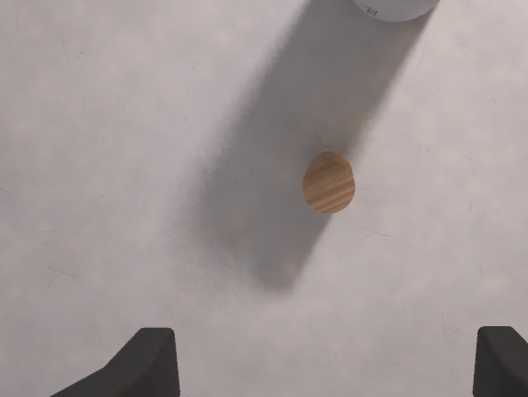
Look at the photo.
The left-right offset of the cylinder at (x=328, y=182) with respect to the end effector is 0.2 centimetres right.
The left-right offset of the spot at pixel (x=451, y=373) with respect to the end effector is 9.1 centimetres right.
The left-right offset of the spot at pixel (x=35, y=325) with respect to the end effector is 20.7 centimetres left.
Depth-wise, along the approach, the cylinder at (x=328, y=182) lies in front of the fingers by 16.4 centimetres.
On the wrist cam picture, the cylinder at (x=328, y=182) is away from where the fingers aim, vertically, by 0.9 centimetres up.
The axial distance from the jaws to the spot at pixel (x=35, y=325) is 21.3 centimetres.
